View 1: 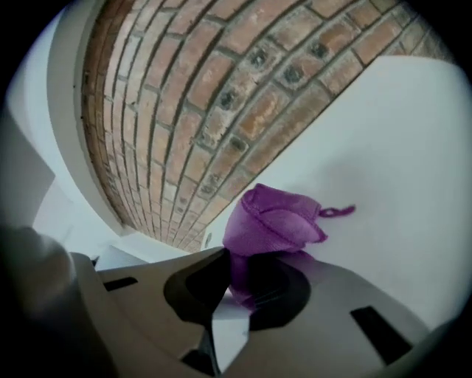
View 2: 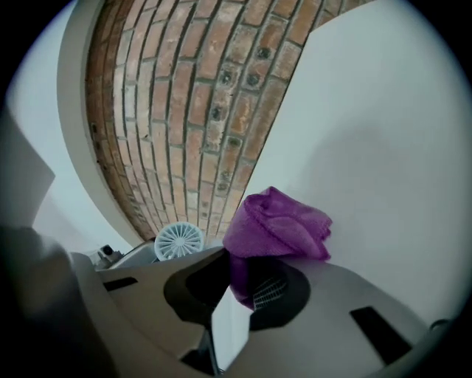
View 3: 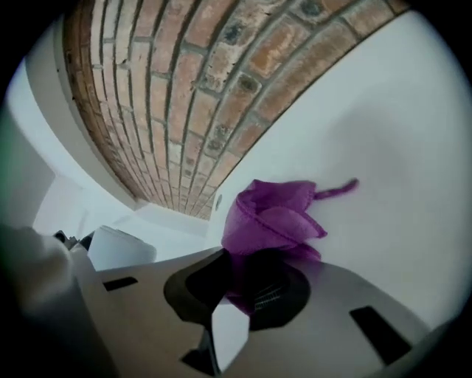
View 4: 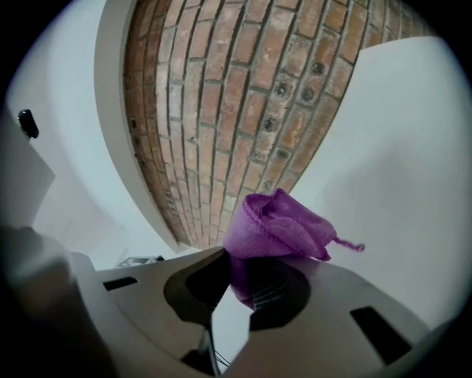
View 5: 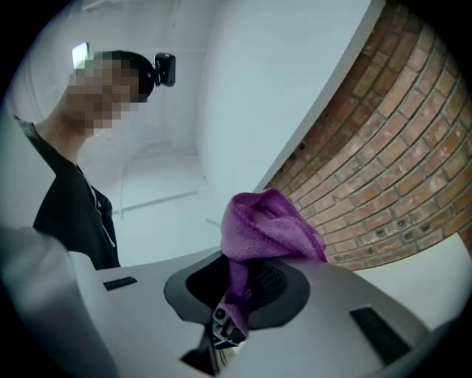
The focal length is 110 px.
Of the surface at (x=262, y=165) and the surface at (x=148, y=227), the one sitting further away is the surface at (x=148, y=227).
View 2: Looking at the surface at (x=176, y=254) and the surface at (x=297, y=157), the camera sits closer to the surface at (x=176, y=254).
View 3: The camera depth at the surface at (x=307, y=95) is fourteen centimetres.
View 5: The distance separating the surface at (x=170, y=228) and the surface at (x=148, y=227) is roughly twenty-nine centimetres.
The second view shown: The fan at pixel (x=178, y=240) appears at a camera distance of eleven centimetres.
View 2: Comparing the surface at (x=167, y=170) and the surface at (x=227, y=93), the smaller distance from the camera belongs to the surface at (x=227, y=93).
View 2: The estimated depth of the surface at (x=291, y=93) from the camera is twenty centimetres.
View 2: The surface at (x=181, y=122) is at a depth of twenty-seven centimetres.
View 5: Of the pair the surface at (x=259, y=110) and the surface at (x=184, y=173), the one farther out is the surface at (x=184, y=173).
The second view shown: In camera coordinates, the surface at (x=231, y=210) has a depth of fifty-one centimetres.
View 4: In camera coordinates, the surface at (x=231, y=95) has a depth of twenty-three centimetres.
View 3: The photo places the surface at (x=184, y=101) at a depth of nineteen centimetres.
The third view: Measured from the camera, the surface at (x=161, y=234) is one hundred centimetres away.
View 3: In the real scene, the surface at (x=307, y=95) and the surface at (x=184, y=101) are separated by twenty-four centimetres, point to point.
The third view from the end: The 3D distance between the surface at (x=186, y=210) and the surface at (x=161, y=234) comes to forty-two centimetres.
